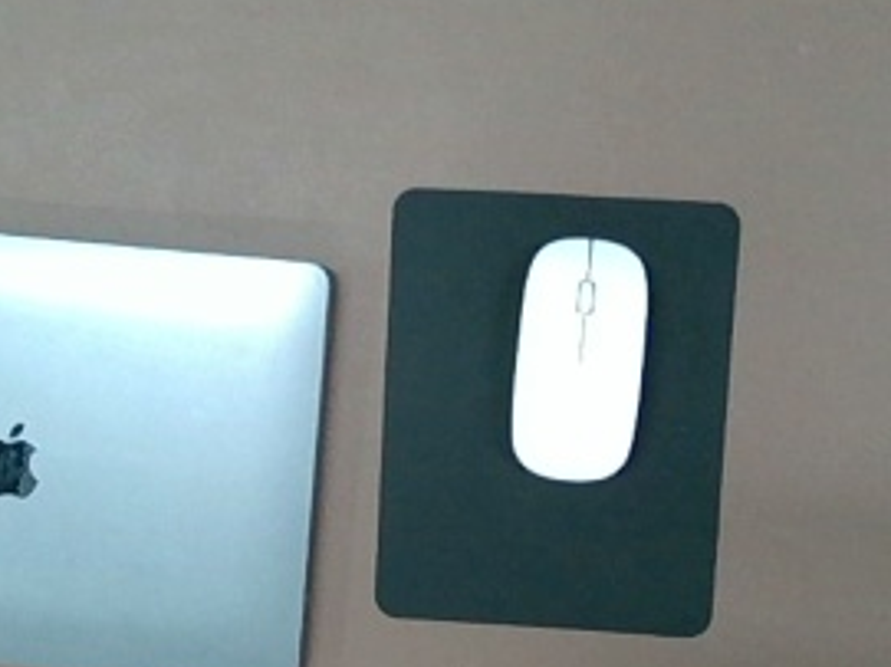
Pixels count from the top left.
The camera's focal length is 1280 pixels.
Operator: If this photo were turned upside down, would the white mouse at (583, 297) show up to the right or left of the silver laptop at (27, 451)?
a: left b: right
Robot: a: left
Operator: If you stood beside the camera facing the same way as the lens, which side is the white mouse at (583, 297) on, left or right?
a: right b: left
Robot: a: right
Operator: Is the strip of image to the left of the silver laptop at (27, 451) wider than the strip to its right?
a: yes b: no
Robot: b: no
Operator: Rejecting the object shown lower in the frame, which of the silver laptop at (27, 451) or the white mouse at (583, 297) would be chosen?
a: the white mouse b: the silver laptop
Robot: a: the white mouse
Operator: The white mouse at (583, 297) is bigger than the silver laptop at (27, 451) in real life: false or true?
a: false b: true
Robot: a: false
